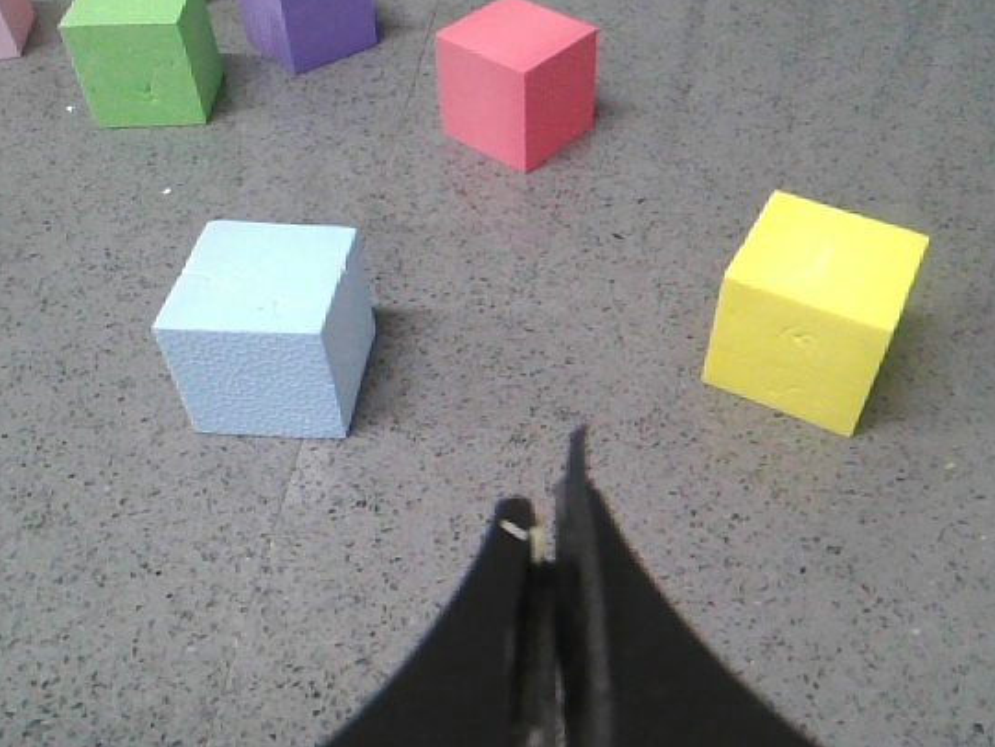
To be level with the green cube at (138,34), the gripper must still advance 39.3 cm.
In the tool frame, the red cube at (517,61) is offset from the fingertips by 1.4 cm left, 3.1 cm up and 36.5 cm forward.
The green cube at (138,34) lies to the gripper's left.
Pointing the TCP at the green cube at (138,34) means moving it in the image up.
